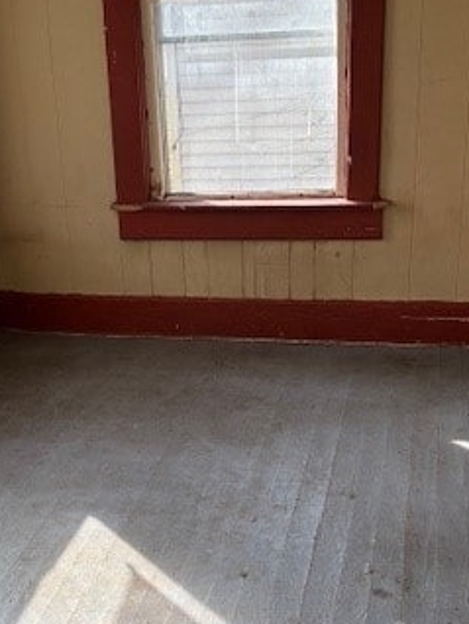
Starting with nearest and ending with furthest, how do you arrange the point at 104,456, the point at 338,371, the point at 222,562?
the point at 222,562
the point at 104,456
the point at 338,371

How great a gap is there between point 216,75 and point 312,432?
5.07 ft

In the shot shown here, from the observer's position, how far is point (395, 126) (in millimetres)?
3847

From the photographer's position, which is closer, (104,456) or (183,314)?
(104,456)

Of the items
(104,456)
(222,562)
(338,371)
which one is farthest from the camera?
(338,371)

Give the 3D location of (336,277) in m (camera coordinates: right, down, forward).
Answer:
(0.44, -0.15, 4.09)

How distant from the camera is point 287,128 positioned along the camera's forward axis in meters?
3.91

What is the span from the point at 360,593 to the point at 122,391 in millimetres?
1568

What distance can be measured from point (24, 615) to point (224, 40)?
8.02 feet

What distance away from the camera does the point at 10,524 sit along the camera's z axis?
9.23 ft

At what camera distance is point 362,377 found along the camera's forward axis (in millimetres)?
3805

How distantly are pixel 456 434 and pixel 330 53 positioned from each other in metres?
1.60

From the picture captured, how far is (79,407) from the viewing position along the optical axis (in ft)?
11.9

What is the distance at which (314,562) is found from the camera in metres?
2.62

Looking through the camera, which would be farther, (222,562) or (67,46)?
(67,46)

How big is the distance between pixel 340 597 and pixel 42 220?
2.45 meters

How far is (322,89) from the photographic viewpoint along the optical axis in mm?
3847

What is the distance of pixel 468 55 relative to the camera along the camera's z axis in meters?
3.73

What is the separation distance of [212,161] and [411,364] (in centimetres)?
121

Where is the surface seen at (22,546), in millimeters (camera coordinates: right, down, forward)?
(-640, 708, 2698)

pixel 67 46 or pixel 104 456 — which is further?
pixel 67 46

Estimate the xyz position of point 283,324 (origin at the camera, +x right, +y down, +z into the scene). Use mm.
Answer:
(219, 61, 4178)

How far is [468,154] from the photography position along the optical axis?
385 cm
